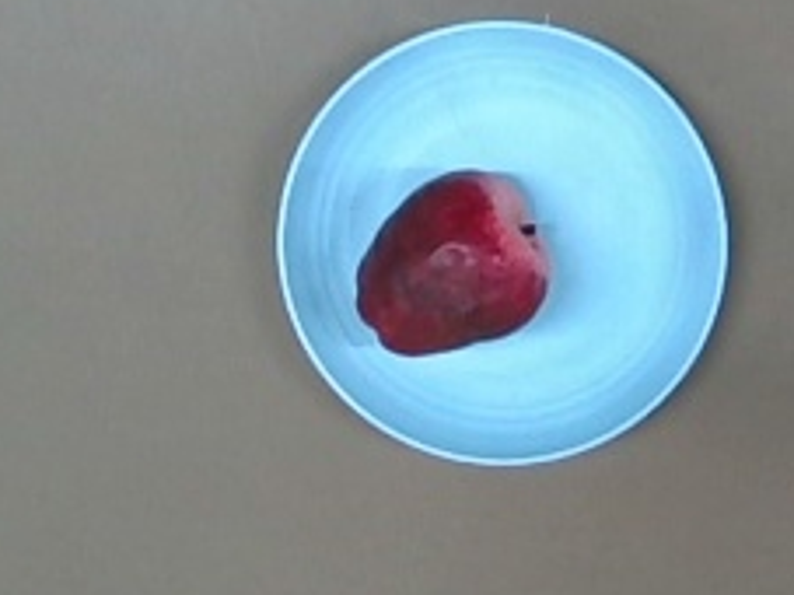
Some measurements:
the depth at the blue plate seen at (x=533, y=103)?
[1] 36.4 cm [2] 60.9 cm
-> 2
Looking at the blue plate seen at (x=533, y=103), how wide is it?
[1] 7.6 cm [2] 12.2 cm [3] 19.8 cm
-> 3
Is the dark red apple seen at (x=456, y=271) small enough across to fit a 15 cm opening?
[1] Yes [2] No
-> 1
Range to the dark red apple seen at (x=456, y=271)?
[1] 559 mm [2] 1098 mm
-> 1
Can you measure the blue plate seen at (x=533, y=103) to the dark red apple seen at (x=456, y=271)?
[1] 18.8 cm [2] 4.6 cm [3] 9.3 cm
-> 3
